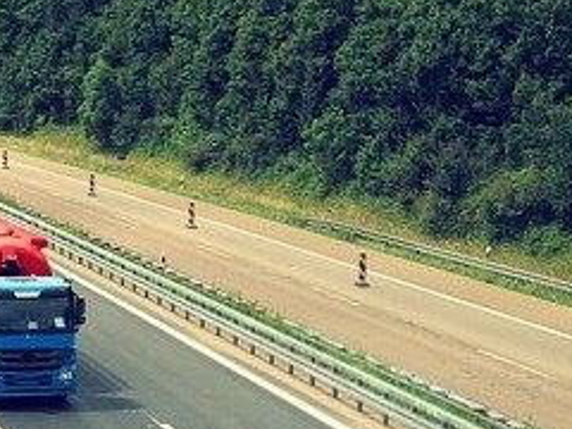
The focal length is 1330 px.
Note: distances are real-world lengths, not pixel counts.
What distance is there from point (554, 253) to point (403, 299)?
39.2 ft

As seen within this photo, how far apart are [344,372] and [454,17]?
117ft

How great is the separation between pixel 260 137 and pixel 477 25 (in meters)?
19.7

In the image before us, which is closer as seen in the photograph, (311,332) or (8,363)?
(8,363)

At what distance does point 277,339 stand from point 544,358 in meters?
7.90

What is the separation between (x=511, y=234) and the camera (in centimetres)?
5750

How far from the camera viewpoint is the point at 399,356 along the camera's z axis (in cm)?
3571

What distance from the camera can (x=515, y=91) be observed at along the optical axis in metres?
60.1

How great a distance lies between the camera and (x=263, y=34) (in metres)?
78.9

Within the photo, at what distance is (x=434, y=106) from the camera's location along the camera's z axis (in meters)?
64.8

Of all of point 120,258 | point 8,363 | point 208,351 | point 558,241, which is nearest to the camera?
point 8,363

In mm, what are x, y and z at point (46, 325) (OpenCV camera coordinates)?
(-5088, 2358, 28016)

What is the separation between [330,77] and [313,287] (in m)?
29.9

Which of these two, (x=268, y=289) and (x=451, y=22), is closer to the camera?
(x=268, y=289)

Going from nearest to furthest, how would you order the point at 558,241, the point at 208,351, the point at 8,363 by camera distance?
the point at 8,363 → the point at 208,351 → the point at 558,241

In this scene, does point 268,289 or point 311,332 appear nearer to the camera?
point 311,332

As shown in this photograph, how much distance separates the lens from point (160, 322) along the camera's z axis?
127 feet

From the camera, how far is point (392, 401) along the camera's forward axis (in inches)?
1141

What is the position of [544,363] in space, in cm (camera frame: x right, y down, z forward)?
(681, 395, 3590)

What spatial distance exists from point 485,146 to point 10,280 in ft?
120

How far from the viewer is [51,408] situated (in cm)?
2869

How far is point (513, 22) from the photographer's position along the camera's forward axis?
200 ft

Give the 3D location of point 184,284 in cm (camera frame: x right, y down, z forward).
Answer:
(-317, 220, 4152)
